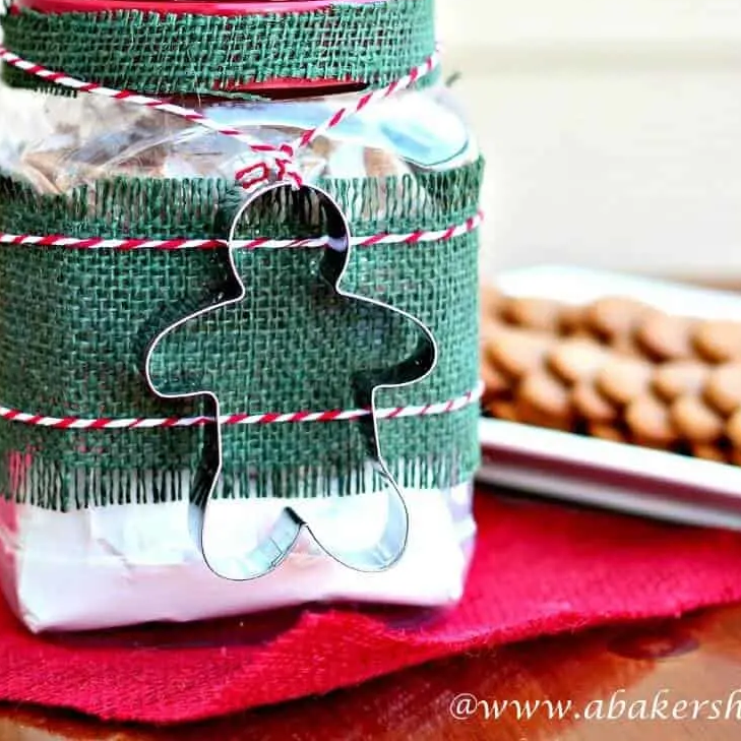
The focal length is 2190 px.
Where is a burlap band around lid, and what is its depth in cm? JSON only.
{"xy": [223, 43], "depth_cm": 53.7}
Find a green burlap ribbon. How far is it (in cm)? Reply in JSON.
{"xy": [142, 292], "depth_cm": 54.6}
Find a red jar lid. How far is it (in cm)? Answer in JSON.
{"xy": [215, 2], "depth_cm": 54.4}
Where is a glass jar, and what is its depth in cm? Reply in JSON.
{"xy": [170, 252], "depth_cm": 54.4}
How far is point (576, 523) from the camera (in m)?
0.65
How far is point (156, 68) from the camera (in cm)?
53.8
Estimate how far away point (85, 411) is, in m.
0.55
